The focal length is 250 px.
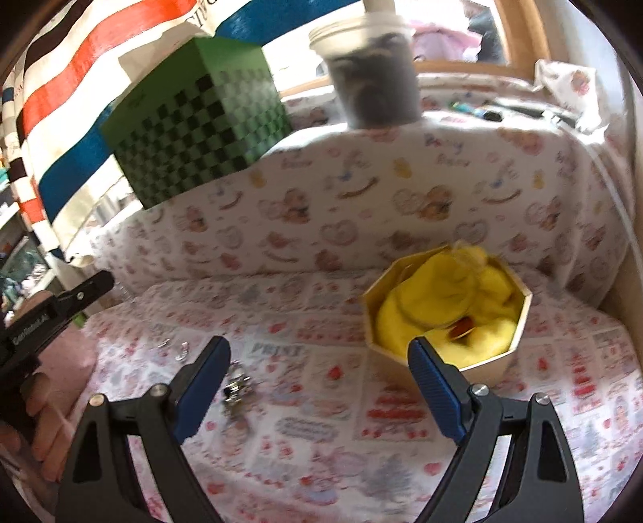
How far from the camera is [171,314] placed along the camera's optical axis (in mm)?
296

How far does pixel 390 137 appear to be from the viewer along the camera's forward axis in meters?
0.166

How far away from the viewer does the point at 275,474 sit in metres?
0.125

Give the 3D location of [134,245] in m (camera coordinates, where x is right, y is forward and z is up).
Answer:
(-0.322, 0.336, 0.045)

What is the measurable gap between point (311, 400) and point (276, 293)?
138mm

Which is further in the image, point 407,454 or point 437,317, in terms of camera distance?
point 437,317

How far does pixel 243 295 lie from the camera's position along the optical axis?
0.289 metres

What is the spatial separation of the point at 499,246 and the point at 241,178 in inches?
10.58

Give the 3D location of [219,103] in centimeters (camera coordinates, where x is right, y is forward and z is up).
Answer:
(-7.9, 14.8, 13.2)

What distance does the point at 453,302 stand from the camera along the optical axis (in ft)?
0.603

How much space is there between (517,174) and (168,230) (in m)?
0.405

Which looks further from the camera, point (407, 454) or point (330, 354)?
point (330, 354)

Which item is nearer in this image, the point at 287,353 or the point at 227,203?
the point at 287,353

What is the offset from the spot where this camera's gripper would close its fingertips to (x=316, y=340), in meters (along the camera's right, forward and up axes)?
(-0.004, 0.085, -0.025)

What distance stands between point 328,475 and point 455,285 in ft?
0.575

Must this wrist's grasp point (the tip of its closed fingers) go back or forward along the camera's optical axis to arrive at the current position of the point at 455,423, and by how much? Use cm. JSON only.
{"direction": "back", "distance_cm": 7.1}

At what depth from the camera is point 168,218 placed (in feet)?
0.908

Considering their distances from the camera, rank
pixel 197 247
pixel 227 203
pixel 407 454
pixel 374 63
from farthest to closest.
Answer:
pixel 197 247
pixel 227 203
pixel 374 63
pixel 407 454

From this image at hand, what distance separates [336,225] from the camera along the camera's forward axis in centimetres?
23.5

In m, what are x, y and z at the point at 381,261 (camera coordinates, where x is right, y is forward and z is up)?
(0.064, 0.254, 0.010)

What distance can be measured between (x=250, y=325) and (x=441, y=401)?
213 mm

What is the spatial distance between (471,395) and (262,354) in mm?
189

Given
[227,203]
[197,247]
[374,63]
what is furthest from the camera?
[197,247]

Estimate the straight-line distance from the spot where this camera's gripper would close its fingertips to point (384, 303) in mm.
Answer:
78

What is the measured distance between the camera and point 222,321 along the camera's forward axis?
264 millimetres

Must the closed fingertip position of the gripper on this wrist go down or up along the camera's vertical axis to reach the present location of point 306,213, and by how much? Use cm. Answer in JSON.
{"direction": "up", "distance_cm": 9.3}

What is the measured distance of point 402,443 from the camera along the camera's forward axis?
124 mm
